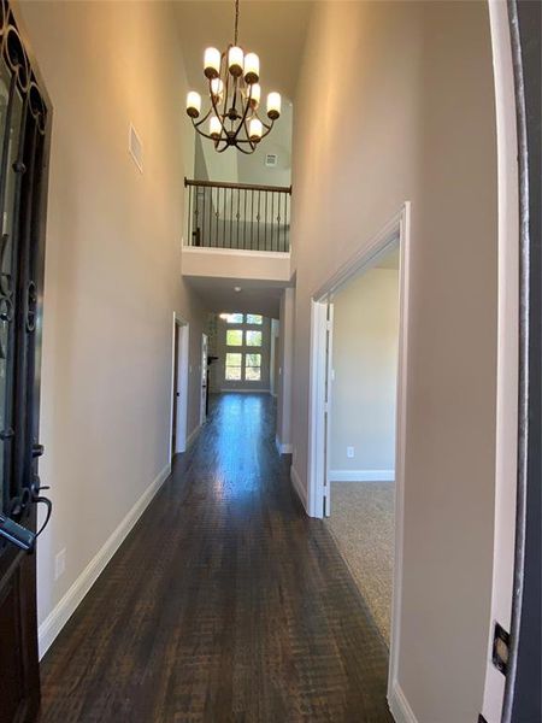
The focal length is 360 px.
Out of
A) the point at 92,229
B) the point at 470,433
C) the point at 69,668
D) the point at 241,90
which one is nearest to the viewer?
the point at 470,433

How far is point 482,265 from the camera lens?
3.64 ft

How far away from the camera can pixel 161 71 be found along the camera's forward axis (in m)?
4.02

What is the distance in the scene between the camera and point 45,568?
6.05 ft

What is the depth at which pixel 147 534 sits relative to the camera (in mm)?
3084

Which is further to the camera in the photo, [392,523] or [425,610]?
[392,523]

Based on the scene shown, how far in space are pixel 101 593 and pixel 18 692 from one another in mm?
1030

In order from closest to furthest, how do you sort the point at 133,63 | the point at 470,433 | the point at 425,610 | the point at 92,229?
the point at 470,433
the point at 425,610
the point at 92,229
the point at 133,63

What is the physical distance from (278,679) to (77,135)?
10.3 ft

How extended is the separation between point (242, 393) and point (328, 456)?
13157 mm

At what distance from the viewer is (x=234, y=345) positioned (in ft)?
55.1

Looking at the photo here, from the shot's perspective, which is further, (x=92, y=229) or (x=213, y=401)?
(x=213, y=401)

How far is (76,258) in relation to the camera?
2152 millimetres

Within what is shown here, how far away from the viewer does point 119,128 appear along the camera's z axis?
110 inches

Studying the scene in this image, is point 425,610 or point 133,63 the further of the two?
point 133,63

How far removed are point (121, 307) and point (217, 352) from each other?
45.3 feet

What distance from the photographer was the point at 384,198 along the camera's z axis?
6.04ft

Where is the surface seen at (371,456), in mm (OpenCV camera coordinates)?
(1286, 1209, 4559)

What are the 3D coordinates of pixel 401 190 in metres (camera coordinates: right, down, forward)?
(0.60, -0.79, 1.65)

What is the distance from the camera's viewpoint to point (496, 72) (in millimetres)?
492

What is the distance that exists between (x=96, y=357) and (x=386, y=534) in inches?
111

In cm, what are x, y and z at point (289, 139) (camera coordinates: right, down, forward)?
(45, -539, 864)

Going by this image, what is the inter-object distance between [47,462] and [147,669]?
3.73ft
